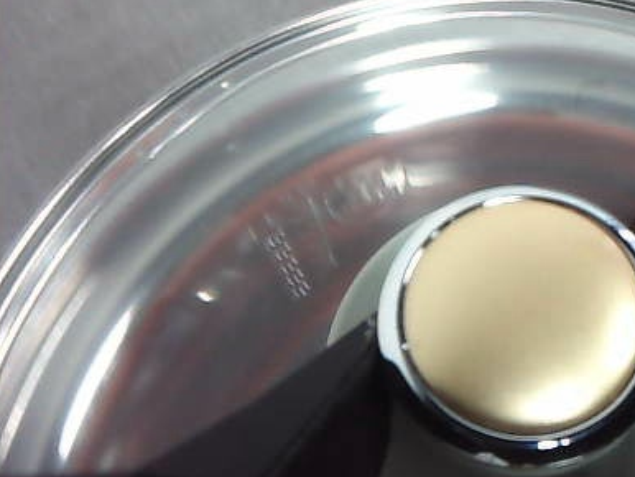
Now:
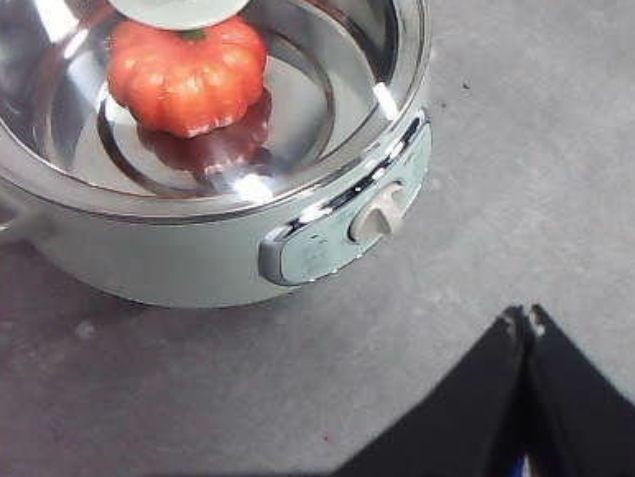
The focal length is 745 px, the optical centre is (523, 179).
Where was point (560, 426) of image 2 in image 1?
on the gripper
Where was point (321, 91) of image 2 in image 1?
out of view
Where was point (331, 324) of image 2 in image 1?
out of view
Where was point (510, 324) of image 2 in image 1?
on the gripper
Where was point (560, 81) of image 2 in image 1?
out of view
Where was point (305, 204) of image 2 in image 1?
out of view
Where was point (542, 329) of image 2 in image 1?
on the gripper
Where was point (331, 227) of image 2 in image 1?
out of view
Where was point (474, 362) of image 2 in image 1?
on the gripper
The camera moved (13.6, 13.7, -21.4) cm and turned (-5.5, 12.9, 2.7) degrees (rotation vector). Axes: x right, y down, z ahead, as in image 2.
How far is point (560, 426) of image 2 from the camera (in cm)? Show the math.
Match in image 1: it moves with the camera, so can't triangulate
Depth by eye ≈ 8.9 cm
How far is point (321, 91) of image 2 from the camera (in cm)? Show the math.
Match in image 1: out of view, so can't triangulate
Depth by eye ≈ 48.4 cm
